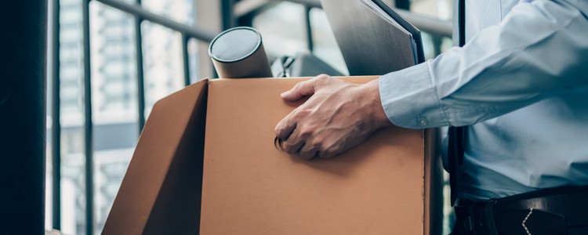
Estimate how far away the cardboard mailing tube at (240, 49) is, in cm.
85.9
